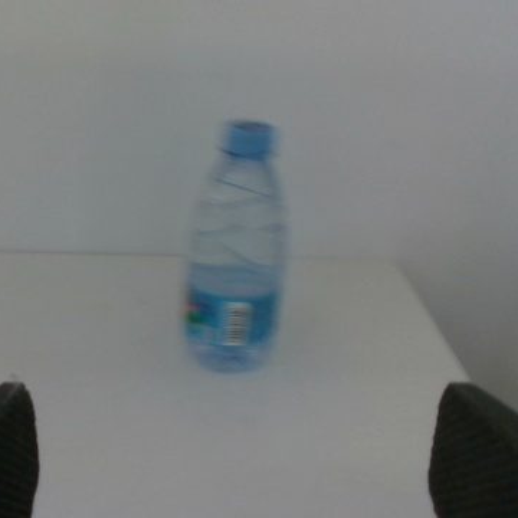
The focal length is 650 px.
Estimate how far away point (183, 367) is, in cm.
44.5
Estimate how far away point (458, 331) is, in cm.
65.2
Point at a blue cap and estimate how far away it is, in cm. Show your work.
Location: (249, 134)
Opposite edges: (223, 136), (272, 141)
Size in pixels = √((272 - 223)² + (141 - 136)²) = 49 px
True size ≈ 2.9 cm
Distance = focal length × true size / size in pixels = 650 × 2.9 / 49 = 38.5 cm
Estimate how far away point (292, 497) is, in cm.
34.4
